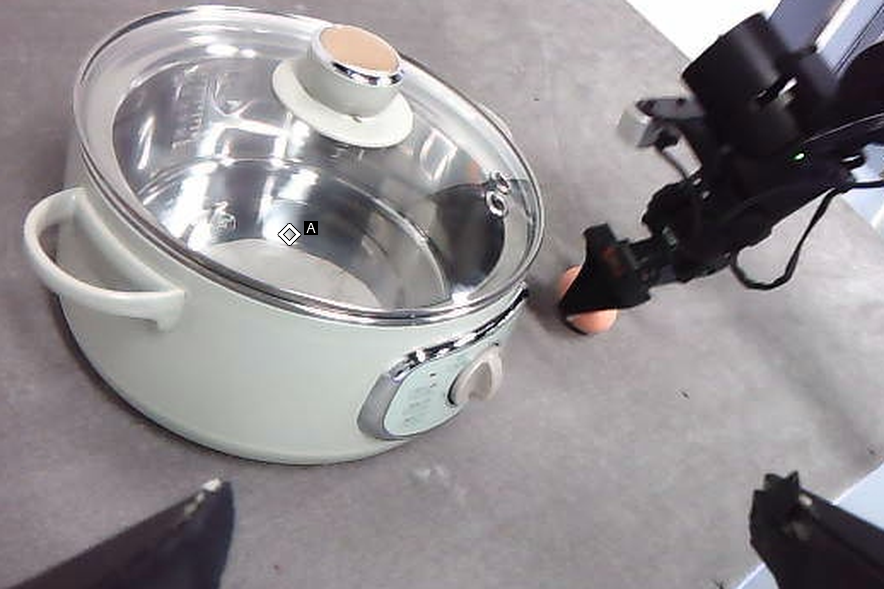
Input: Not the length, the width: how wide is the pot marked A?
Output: Something like 22.4 cm.
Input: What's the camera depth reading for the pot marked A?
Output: The pot marked A sits about 52.1 cm away.
